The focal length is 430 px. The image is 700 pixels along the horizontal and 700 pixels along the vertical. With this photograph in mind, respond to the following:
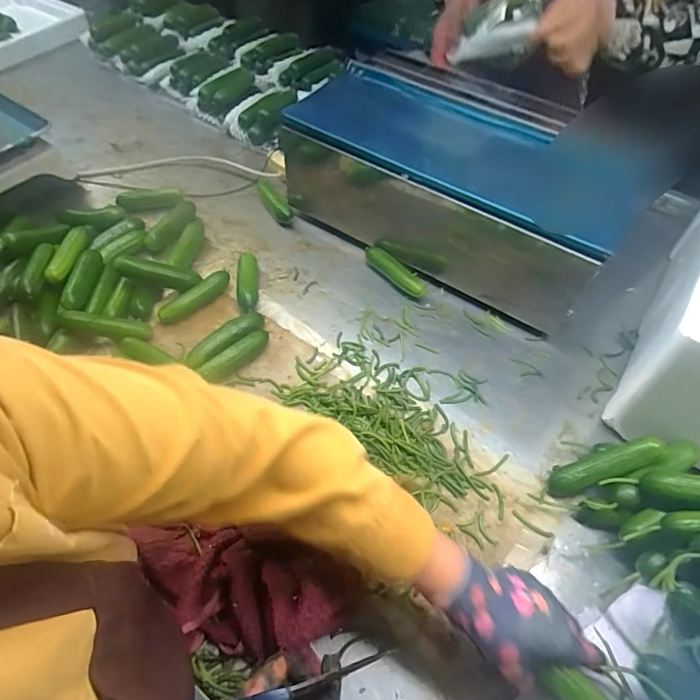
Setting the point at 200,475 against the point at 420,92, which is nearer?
the point at 200,475

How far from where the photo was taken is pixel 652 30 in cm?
68.8

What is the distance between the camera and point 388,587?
436mm

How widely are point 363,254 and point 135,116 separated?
0.66 m

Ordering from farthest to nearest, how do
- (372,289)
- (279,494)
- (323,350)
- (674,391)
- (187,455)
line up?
(372,289) > (323,350) > (674,391) > (279,494) > (187,455)

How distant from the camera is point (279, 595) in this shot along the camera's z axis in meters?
0.37

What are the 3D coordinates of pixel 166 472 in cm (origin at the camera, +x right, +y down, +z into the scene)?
(-10.6, 7.1, 24.4)

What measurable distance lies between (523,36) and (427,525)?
0.73 m

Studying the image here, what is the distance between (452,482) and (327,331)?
27.6cm

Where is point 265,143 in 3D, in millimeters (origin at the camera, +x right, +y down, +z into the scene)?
(-169, -408, 883)

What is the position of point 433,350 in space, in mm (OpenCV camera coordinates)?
(120, 1, 631)

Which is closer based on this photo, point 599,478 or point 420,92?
point 599,478

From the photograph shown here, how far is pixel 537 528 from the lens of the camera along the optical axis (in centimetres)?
48.4

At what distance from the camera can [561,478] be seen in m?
0.50

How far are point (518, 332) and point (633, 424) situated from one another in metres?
0.20

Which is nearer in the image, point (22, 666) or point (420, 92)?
point (22, 666)

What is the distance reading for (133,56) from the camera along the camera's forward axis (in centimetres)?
102.5

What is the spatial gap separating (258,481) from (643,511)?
1.347 ft

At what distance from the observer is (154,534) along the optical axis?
425 millimetres

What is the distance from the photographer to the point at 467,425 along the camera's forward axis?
21.91 inches

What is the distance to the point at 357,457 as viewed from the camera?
337 millimetres

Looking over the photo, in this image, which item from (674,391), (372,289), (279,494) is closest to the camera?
(279,494)

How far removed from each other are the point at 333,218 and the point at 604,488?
1.990 feet
